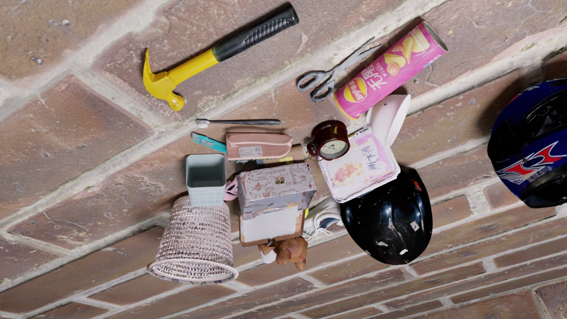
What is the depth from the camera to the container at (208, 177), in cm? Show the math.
Opposite edges: (205, 154), (205, 206)
Actual size parallel to the image plane ≈ 12.4 cm
Apparent size = 206 - 154 = 52 px
Focal length ≈ 410 px
Depth = focal length · actual size / apparent size = 410 · 12.4 / 52 = 97.8 cm
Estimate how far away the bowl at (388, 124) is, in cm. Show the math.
Opposite edges: (408, 94), (387, 147)
Actual size parallel to the image plane ≈ 11.9 cm
Apparent size = √((408 - 387)² + (147 - 94)²) = 57 px
Depth = focal length · actual size / apparent size = 410 · 11.9 / 57 = 85.6 cm
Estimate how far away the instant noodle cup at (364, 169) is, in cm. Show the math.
Opposite edges: (325, 180), (391, 148)
Actual size parallel to the image plane ≈ 17.3 cm
Apparent size = √((391 - 325)² + (180 - 148)²) = 73 px
Depth = focal length · actual size / apparent size = 410 · 17.3 / 73 = 97.2 cm
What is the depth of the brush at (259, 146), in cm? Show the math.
Opposite edges: (226, 146), (291, 146)
Actual size parallel to the image plane ≈ 14.4 cm
Apparent size = 291 - 226 = 65 px
Depth = focal length · actual size / apparent size = 410 · 14.4 / 65 = 90.8 cm
